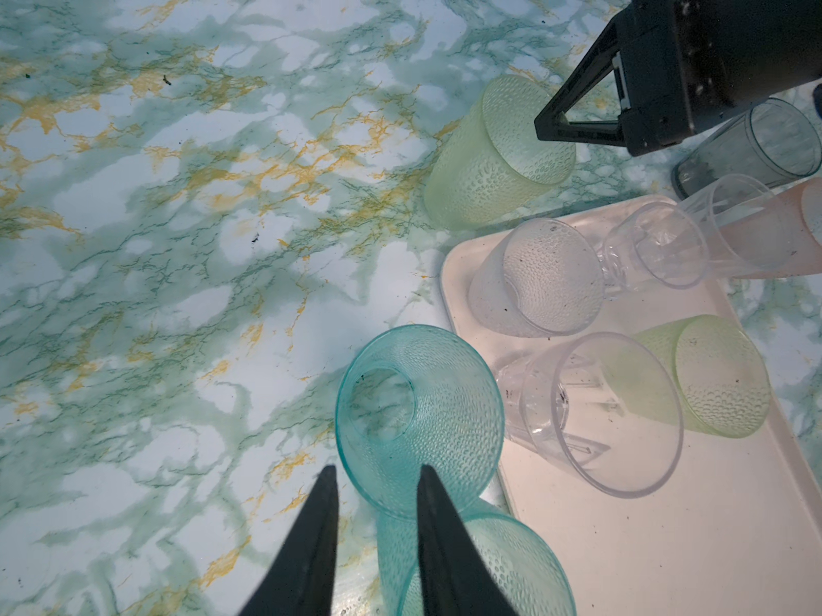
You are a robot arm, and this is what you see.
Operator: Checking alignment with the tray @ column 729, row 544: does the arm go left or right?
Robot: right
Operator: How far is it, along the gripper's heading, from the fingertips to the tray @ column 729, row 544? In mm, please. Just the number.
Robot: 97
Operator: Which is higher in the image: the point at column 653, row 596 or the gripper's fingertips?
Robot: the gripper's fingertips
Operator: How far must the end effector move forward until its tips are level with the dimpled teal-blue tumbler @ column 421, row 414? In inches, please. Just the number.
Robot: 4.9
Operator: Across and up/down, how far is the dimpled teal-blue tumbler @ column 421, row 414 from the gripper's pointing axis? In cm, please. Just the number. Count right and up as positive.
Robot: +3.6, -10.5
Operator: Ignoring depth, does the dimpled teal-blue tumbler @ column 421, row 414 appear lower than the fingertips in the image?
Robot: no
